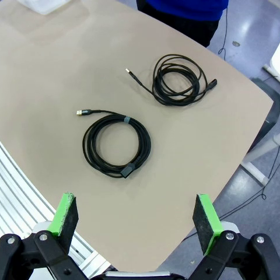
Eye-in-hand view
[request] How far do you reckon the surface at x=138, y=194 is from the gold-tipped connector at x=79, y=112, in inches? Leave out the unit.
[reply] 9.4
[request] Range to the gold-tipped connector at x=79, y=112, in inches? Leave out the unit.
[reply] 19.2
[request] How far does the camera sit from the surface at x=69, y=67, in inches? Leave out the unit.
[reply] 21.5
